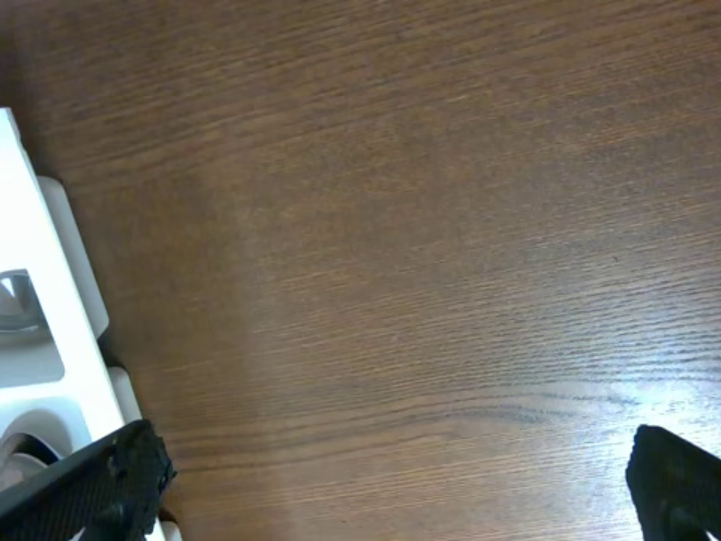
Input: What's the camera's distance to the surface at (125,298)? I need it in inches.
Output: 10.5 inches
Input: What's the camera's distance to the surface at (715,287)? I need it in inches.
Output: 8.7 inches
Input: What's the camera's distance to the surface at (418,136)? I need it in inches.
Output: 8.8 inches
